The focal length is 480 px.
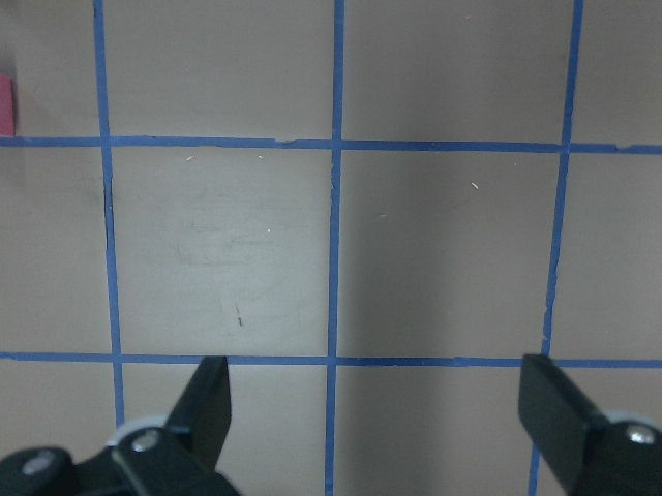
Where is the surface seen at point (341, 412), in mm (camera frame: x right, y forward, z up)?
(3, 553, -190)

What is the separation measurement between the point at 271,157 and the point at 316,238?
0.318 feet

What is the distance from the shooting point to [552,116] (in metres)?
0.502

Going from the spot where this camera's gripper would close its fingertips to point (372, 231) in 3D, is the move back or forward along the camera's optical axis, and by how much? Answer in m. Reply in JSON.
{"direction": "forward", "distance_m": 0.360}

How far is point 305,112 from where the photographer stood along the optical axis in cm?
49.9

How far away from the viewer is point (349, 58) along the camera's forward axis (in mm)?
491

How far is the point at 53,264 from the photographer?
1.709 ft

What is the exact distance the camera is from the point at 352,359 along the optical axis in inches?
21.37

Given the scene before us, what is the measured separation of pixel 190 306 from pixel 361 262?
193 mm

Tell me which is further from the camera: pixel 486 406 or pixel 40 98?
pixel 486 406

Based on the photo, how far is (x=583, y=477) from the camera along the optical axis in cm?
8.1

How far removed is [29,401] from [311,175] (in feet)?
1.348

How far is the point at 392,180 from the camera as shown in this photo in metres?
0.511

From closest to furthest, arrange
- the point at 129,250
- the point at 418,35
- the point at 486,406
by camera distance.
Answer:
1. the point at 418,35
2. the point at 129,250
3. the point at 486,406

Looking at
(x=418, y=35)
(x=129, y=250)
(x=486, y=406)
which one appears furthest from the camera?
(x=486, y=406)

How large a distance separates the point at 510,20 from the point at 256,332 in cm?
42.1

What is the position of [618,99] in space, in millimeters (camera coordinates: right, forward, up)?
(289, 500, 153)

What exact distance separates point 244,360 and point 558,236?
0.370 meters

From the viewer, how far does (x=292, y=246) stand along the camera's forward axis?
0.521 metres

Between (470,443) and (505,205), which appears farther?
(470,443)

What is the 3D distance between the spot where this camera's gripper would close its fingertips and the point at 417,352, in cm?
39.9

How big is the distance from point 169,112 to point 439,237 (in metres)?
0.311

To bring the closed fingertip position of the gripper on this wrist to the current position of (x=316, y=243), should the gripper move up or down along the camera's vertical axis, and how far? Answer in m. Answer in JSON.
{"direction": "up", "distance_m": 0.042}

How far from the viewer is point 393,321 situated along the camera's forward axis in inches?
21.10

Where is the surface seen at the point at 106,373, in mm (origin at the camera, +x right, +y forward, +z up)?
(-262, 542, -143)

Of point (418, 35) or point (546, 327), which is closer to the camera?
point (418, 35)

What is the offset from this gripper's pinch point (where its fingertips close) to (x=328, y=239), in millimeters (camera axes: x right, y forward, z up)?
(-23, 361, 47)
